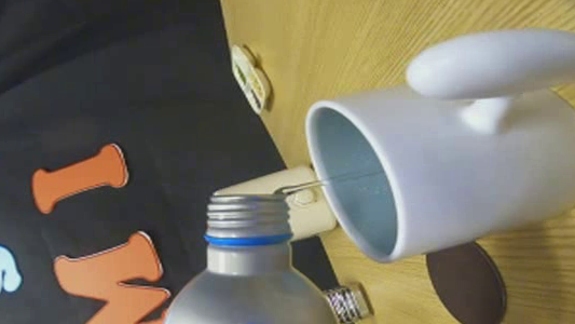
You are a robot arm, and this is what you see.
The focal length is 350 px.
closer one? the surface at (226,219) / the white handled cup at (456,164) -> The white handled cup at (456,164).
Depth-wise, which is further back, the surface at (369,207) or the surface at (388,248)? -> The surface at (369,207).
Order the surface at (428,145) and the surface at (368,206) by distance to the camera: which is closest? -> The surface at (428,145).
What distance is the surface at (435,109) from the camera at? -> 8.2cm.
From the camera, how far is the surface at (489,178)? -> 7.8cm.
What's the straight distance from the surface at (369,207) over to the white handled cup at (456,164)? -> 5.1cm.
